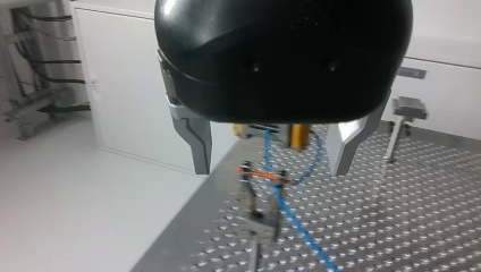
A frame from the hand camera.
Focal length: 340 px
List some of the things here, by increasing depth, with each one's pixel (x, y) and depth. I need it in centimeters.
metal clamp stand: [260, 228]; 26.1 cm
yellow metal device: [300, 138]; 28.0 cm
metal clamp stand: [406, 109]; 49.4 cm
white cabinet: [450, 94]; 106.1 cm
white cabinet: [132, 116]; 161.1 cm
gray metal frame: [22, 107]; 175.0 cm

